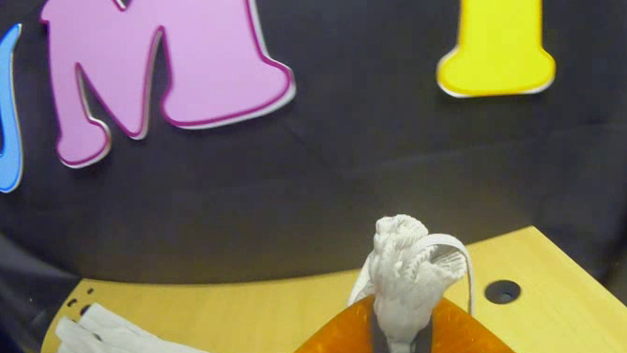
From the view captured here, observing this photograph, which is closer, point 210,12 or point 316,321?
point 210,12

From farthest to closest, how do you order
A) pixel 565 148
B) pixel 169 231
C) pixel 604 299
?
pixel 169 231 > pixel 565 148 > pixel 604 299

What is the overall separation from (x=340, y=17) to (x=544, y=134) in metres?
0.335

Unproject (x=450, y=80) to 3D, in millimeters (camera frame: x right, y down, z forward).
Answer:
(150, -126, 300)

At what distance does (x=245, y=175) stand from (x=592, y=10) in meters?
0.547

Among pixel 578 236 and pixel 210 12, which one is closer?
pixel 210 12

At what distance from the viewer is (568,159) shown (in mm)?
351

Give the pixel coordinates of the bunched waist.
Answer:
(406, 274)

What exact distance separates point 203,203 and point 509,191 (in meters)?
0.459

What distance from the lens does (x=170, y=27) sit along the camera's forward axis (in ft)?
0.916

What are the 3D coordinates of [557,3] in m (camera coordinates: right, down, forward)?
(0.286, -0.255, 0.225)

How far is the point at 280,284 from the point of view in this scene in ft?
1.670

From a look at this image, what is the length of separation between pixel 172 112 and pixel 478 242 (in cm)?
53.0

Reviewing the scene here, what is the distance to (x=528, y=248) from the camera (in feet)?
1.344

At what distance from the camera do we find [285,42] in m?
0.291

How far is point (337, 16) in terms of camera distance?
27.3cm

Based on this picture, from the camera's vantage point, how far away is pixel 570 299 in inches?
10.88

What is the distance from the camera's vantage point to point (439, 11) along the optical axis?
259 mm
